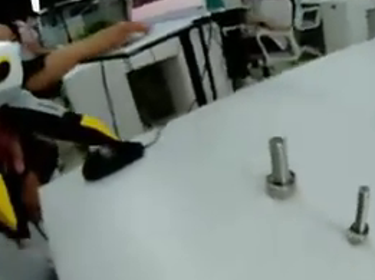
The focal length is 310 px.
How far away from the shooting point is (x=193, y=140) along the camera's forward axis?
52.0cm

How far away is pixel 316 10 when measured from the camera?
2.98m

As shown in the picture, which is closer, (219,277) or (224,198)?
(219,277)

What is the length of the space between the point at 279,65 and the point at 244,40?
535mm

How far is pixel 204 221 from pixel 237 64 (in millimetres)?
2264

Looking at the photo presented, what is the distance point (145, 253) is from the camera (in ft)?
1.00

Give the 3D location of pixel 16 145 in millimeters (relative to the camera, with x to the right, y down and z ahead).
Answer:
(-197, 3, 312)

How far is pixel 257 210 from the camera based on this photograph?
0.32 metres

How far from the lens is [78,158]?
2479 millimetres

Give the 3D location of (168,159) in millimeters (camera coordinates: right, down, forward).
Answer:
(-29, 31, 476)

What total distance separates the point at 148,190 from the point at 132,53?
322mm

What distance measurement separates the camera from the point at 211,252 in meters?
0.28

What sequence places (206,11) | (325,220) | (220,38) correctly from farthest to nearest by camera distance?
(220,38) > (206,11) > (325,220)

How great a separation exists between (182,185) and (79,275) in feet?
0.58

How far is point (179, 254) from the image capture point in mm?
292

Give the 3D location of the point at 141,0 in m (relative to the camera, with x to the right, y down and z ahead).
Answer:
(-0.147, -0.443, 0.888)

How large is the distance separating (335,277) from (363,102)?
1.286 feet

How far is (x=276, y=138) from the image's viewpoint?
31.0cm

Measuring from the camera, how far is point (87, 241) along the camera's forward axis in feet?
1.12

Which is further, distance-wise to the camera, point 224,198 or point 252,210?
point 224,198

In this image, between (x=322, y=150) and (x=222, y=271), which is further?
(x=322, y=150)

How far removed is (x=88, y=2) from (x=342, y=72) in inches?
175.63

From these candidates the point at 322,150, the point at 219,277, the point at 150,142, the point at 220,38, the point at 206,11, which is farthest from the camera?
the point at 220,38
